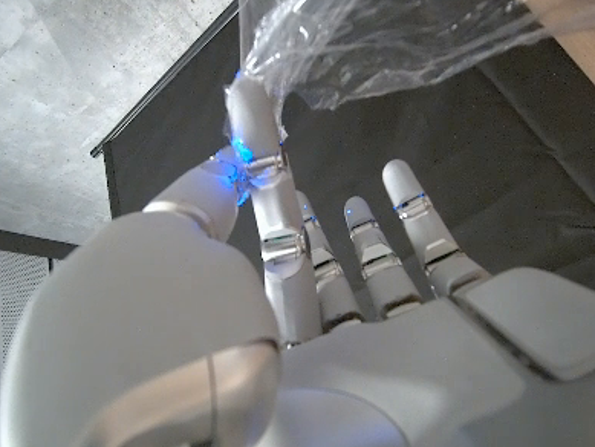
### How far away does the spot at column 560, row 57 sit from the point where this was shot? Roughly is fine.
46 cm or so.

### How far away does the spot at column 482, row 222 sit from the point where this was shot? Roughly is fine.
45 cm or so.

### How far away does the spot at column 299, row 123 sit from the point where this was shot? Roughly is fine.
64 cm or so.

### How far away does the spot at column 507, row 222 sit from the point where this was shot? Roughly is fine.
43 cm or so.

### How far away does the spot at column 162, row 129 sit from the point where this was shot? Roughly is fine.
85 cm or so.

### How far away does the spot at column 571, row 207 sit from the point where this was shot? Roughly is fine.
41 cm or so.

